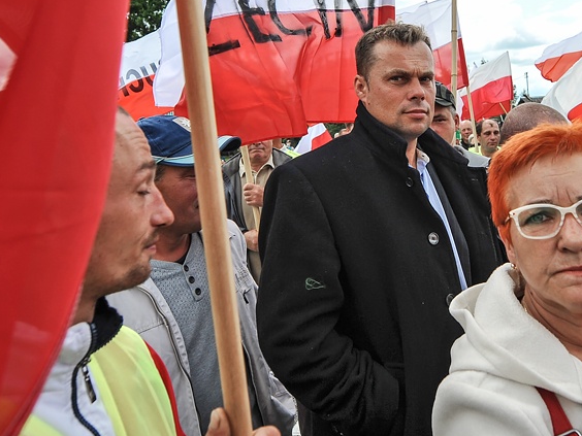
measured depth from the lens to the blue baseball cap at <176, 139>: 5.9 ft
